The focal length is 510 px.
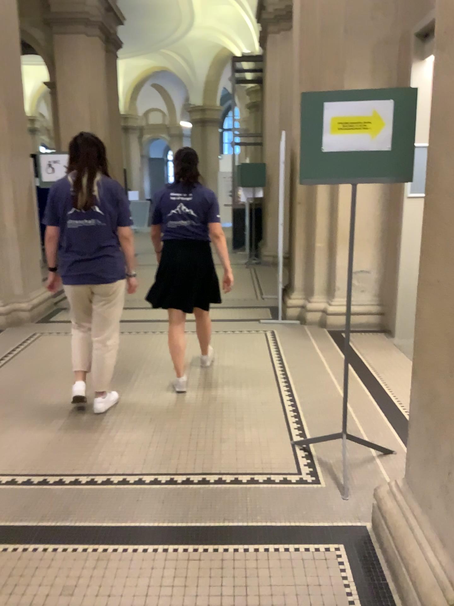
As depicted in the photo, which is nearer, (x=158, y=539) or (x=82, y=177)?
(x=158, y=539)

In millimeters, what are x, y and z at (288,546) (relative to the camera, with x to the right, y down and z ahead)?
(249, 996, 2025)

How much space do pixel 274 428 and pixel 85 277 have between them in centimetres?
144

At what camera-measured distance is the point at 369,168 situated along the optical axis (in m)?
2.28

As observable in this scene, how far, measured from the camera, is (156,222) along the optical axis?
3.52 m

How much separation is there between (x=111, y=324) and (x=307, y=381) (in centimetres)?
147

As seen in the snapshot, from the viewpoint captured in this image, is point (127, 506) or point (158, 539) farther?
point (127, 506)

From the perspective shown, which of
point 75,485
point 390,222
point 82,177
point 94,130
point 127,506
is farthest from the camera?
point 390,222

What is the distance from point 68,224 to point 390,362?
9.01 feet

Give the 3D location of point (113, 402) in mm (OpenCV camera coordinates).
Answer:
(-753, 709, 3402)

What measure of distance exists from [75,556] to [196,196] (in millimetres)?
2260

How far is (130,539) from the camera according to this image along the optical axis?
2072 millimetres

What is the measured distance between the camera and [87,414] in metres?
3.24

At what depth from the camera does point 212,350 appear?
448 cm

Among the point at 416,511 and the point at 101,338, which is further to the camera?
the point at 101,338

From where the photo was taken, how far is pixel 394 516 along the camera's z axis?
1901mm

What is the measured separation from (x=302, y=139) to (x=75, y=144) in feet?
4.48

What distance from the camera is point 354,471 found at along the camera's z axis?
8.17 feet

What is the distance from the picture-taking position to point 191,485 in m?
2.46

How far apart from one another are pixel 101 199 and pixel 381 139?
1614mm

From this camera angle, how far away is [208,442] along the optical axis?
2846mm

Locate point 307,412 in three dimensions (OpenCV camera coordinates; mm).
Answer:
(516, 732, 3223)

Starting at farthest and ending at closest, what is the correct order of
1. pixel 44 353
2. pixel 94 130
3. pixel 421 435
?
pixel 44 353 → pixel 94 130 → pixel 421 435
